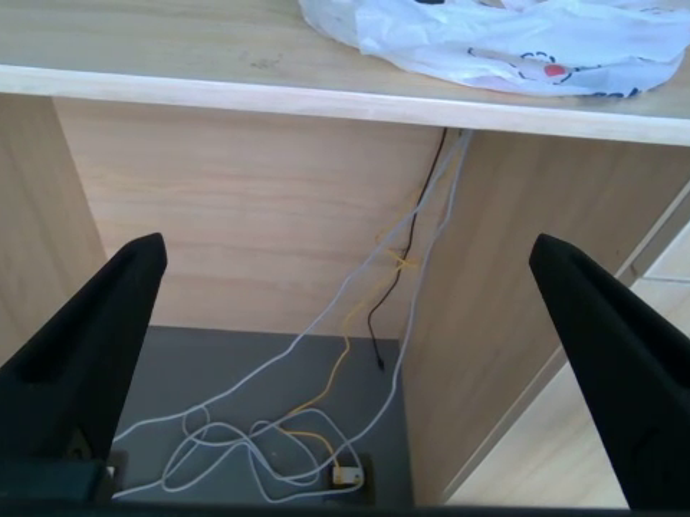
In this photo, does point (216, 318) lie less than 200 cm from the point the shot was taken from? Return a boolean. true
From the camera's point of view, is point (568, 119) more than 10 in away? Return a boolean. true
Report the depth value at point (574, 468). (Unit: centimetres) Its depth is about 72.2 cm.
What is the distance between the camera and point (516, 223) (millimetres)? Depth: 608 mm.
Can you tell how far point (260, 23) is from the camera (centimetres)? Somewhere near 35.7 cm.
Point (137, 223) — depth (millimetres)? Maybe 909 mm.
